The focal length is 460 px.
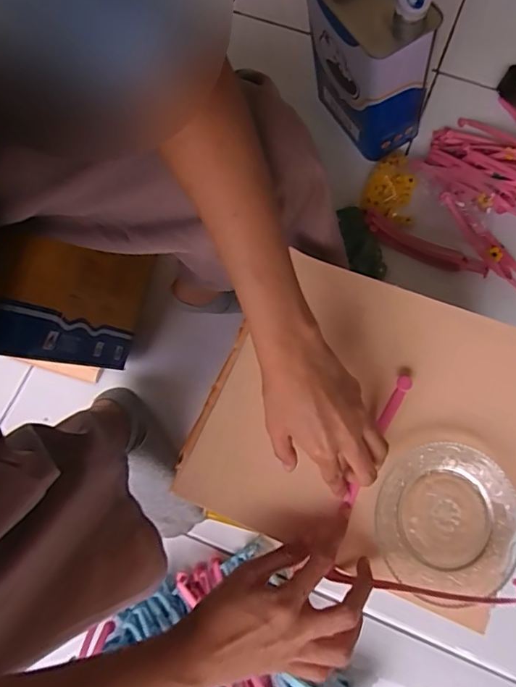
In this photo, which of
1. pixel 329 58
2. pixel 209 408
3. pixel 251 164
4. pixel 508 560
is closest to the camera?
pixel 251 164

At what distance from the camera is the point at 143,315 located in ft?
2.325

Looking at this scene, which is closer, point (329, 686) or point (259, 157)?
point (259, 157)

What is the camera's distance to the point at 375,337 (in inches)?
16.65

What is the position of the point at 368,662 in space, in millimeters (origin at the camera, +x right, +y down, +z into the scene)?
(146, 372, 619)

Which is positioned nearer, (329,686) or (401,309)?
(401,309)

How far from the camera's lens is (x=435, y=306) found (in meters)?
0.406

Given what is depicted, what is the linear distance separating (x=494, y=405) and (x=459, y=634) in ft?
1.239

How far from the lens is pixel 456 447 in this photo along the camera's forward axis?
383 millimetres

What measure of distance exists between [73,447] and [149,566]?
0.138 metres

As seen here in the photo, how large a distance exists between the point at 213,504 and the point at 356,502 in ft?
0.394

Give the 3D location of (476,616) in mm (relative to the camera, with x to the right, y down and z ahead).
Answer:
(177, 208, 379)

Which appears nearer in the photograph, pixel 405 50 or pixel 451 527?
pixel 451 527

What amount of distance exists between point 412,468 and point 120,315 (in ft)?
1.406

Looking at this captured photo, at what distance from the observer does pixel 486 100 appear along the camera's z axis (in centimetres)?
63.8

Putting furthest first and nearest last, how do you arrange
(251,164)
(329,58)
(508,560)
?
(329,58), (508,560), (251,164)

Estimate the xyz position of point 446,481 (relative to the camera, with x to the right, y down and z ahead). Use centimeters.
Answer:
(16.4, 11.2, 39.3)

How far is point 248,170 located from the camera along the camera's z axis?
11.25 inches

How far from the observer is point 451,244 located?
24.17 inches

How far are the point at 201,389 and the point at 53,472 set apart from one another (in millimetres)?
325

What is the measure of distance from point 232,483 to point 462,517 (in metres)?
0.194

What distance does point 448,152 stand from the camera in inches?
24.59

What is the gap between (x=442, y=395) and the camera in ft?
1.317
